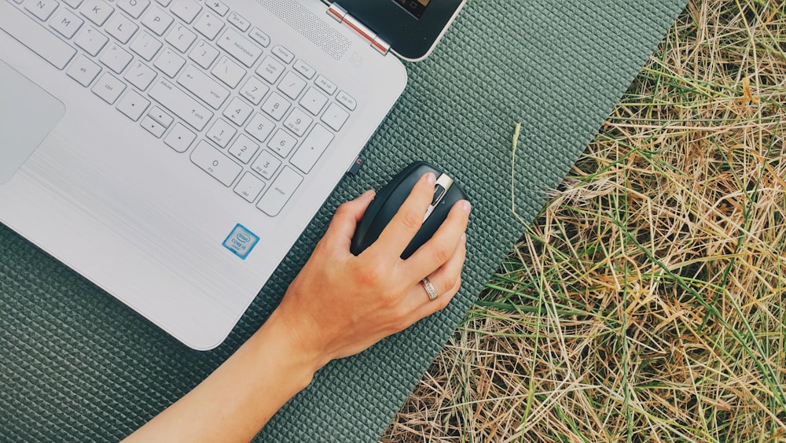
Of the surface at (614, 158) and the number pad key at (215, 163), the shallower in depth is the number pad key at (215, 163).
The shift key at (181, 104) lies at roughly 36.5 cm from the camera.
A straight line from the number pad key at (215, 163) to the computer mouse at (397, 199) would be 10.8 cm long.
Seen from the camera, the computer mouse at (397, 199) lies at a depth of 40.0 cm.
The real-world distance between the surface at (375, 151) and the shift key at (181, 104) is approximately 13.2 cm.
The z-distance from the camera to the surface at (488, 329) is 49.3 cm.
